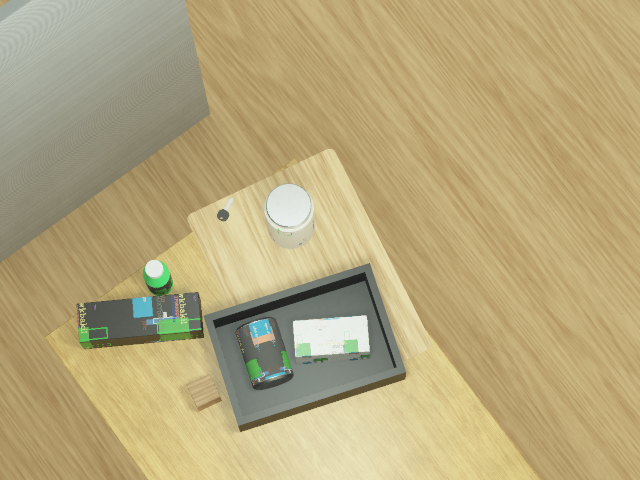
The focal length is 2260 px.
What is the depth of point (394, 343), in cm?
385.4
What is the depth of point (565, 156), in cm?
471.0
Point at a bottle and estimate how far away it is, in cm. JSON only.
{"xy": [157, 277], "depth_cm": 384.8}
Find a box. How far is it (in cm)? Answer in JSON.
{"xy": [331, 339], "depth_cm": 385.4}
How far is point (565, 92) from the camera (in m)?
4.742
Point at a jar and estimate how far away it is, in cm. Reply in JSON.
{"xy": [290, 216], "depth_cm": 382.8}
